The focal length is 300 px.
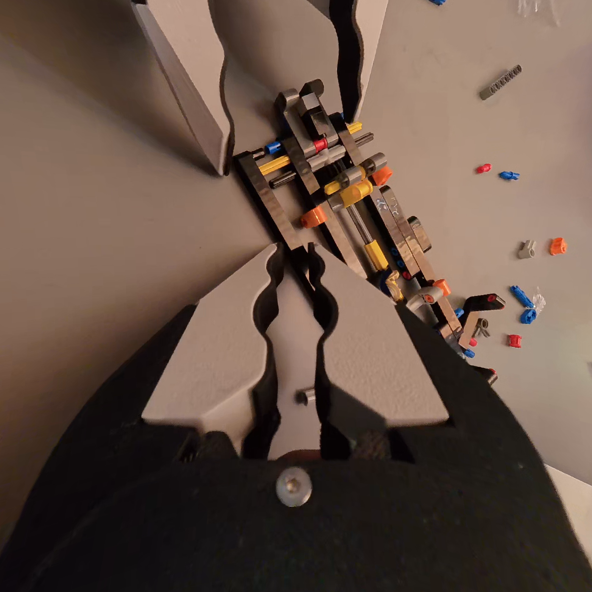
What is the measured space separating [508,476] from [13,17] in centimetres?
21.1

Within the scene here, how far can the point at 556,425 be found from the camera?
246 millimetres

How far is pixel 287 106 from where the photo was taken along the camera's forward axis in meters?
0.145

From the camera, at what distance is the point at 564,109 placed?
0.281 meters

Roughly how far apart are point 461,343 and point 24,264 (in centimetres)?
22.7

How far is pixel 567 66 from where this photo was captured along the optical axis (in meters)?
0.289

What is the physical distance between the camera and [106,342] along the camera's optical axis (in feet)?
0.404

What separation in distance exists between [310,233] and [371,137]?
0.068 meters

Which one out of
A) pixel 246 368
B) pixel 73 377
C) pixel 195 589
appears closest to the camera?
pixel 195 589

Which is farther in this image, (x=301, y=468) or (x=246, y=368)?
(x=246, y=368)

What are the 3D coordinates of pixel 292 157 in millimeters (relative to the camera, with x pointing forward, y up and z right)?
(150, 71, -1)

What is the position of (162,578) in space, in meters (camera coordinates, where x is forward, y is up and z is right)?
(0.043, -0.037, -0.017)

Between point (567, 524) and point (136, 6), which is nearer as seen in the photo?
point (567, 524)

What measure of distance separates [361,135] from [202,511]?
0.591 ft

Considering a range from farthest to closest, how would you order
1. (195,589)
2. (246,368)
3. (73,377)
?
(73,377) → (246,368) → (195,589)

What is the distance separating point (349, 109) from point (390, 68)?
0.080 meters

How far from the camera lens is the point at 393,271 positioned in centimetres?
17.3

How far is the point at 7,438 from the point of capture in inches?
4.34

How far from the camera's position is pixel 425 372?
0.075 m

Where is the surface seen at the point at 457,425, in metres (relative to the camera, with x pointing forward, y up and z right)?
(0.064, -0.026, 0.033)

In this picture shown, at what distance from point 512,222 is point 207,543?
28.4cm

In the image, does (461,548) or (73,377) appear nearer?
(461,548)

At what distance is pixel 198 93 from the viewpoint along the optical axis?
0.104m
